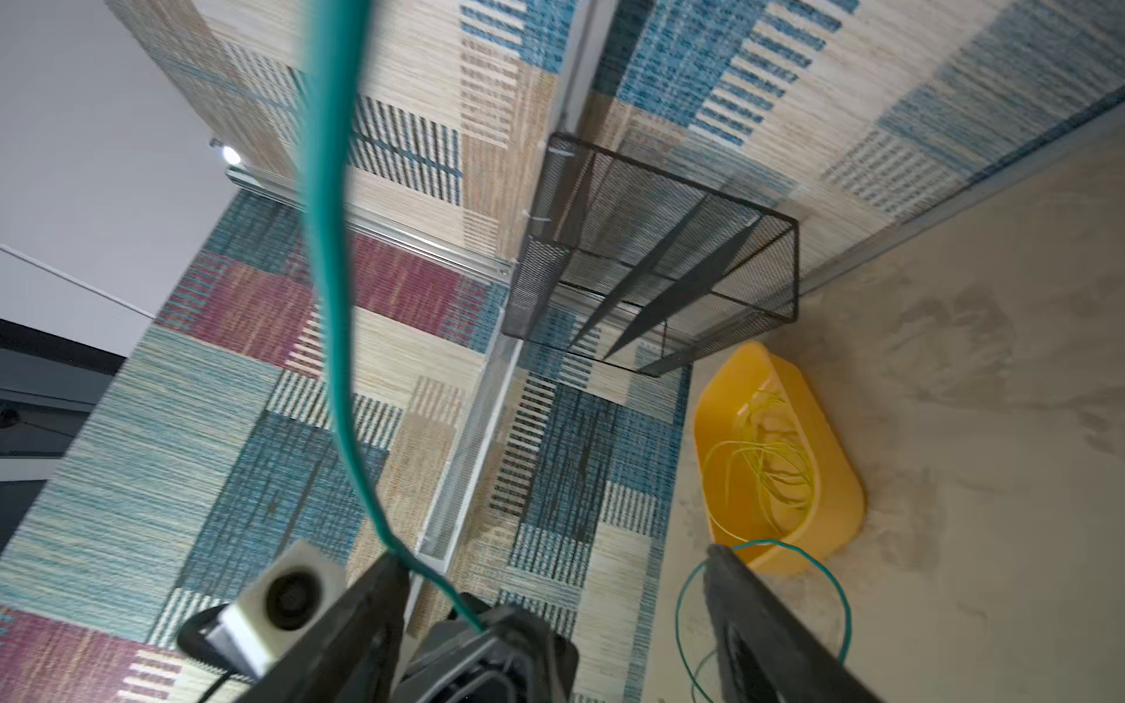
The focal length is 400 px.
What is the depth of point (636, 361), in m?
0.834
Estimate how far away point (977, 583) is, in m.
0.275
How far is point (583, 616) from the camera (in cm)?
69.5
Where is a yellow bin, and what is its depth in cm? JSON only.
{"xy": [826, 528], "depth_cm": 35.1}
